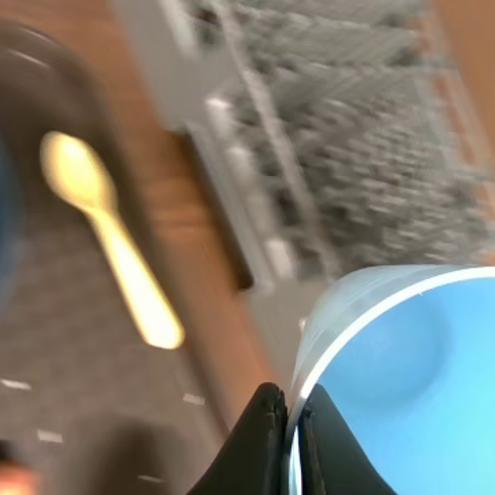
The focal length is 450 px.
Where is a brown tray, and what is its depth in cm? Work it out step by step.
Position in the image: (112, 399)
Edge pixels: (30, 463), (36, 32)
Apparent size = sqrt((36 - 30)^2 + (463 - 32)^2) = 431 px
Physical size: about 27.6 cm
Depth = focal length * physical size / apparent size = 450 * 27.6 / 431 = 28.8 cm
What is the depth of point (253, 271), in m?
0.367
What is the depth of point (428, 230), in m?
0.639
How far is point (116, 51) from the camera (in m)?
0.360
